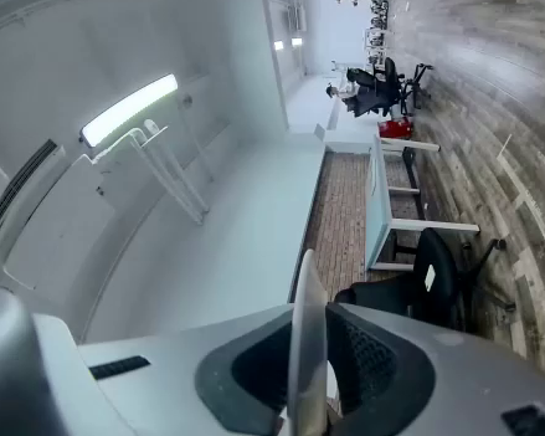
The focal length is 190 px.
From the lens, the point at <447, 124> is about 1.28 m away.
From the lens, the point at <430, 112> is about 1.66 m away.
From where the picture was taken, the point at <335, 138> is about 3.02 m away.
Judging by eye, the point at <323, 116> is 3.82 m from the camera.
